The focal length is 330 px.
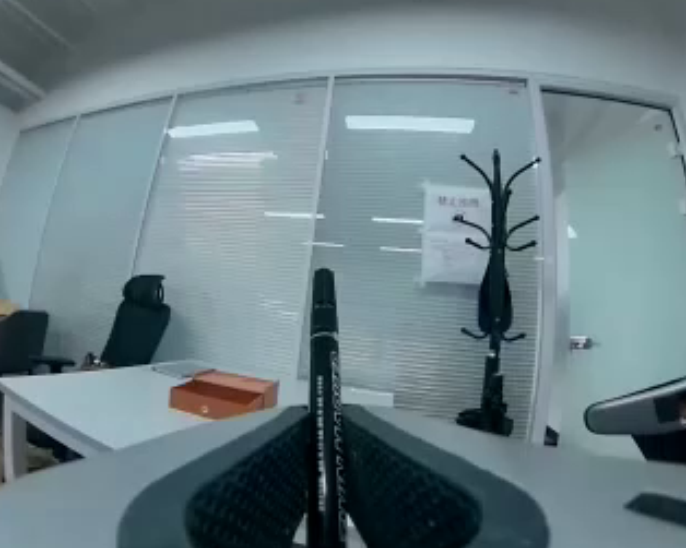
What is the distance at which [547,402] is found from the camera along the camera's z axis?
4.279ft

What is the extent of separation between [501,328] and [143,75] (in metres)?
2.845

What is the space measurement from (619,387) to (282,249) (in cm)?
179.4

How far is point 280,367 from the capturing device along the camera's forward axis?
5.016 ft

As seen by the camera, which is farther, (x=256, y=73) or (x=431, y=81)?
(x=256, y=73)

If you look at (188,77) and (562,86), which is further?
(188,77)

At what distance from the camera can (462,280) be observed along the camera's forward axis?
144.2 cm

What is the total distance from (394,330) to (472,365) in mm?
382

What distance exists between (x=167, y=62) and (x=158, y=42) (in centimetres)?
32.4

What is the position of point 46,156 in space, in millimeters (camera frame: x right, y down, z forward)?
(-2572, -989, 2136)

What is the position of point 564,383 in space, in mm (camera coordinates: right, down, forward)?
(1038, 524, 1376)

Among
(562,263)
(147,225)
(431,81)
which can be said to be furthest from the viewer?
(147,225)

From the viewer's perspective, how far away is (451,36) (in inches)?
63.96

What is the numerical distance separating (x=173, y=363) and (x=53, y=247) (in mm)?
1612

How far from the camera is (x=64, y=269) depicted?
189.2 cm

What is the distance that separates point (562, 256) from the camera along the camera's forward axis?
1.449m

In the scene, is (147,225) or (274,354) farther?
(147,225)

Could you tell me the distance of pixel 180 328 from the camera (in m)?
1.651

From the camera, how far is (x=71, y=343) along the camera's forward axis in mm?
1796

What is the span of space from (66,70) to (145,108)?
5.114ft

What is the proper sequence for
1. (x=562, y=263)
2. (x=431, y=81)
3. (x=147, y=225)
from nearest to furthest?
(x=562, y=263) → (x=431, y=81) → (x=147, y=225)

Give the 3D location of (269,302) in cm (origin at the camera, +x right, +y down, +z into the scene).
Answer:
(-35.6, 14.2, 158.4)

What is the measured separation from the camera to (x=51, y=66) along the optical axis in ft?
7.750
